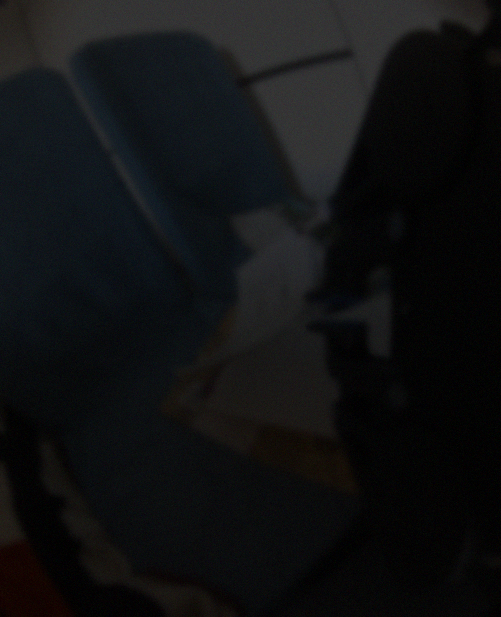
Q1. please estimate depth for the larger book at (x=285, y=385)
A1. 9.9 inches

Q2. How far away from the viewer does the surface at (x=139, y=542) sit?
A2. 8.0 inches

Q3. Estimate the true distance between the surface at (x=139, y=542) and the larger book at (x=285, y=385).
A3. 8.6 inches

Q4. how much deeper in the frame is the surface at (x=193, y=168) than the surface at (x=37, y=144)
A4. 6.9 inches

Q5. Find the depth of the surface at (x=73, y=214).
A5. 14.0 inches

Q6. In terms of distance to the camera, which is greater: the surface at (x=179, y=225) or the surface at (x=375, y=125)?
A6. the surface at (x=179, y=225)

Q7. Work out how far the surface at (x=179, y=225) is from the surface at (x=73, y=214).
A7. 6.7 inches

